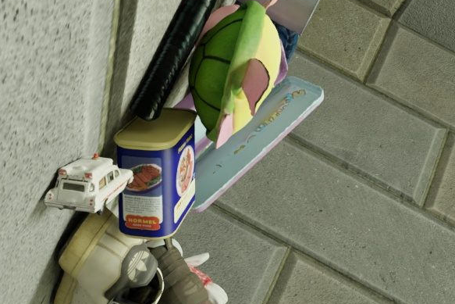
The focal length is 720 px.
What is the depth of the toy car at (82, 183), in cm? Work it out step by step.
Endpoints: (55, 178), (133, 178)
Real size ≈ 6.0 cm
Size in pixels = 133 - 55 = 78 px
Distance from the camera = focal length · real size / size in pixels = 720 · 6.0 / 78 = 55.4 cm
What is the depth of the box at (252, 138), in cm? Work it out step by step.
Endpoints: (191, 209), (323, 90)
Real size ≈ 20.1 cm
Size in pixels = √((323 - 191)² + (209 - 90)²) = 178 px
Distance from the camera = focal length · real size / size in pixels = 720 · 20.1 / 178 = 81.3 cm
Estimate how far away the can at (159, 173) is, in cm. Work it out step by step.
Endpoints: (163, 108), (162, 238)
Real size ≈ 12.2 cm
Size in pixels = √((163 - 162)² + (238 - 108)²) = 130 px
Distance from the camera = focal length · real size / size in pixels = 720 · 12.2 / 130 = 67.6 cm
